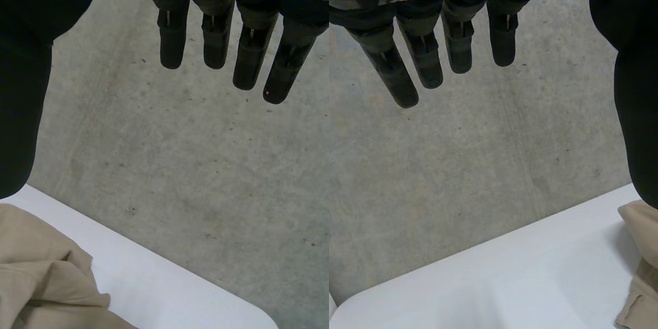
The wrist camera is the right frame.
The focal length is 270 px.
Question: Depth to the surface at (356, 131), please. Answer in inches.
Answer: 25.6 in

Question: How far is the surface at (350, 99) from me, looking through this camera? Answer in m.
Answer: 0.639 m

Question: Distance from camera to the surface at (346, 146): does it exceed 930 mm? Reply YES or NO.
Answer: NO

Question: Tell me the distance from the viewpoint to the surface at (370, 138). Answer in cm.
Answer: 65.9 cm

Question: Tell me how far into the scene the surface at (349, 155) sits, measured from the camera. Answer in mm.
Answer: 655 mm

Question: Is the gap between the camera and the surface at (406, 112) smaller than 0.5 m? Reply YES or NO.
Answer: NO

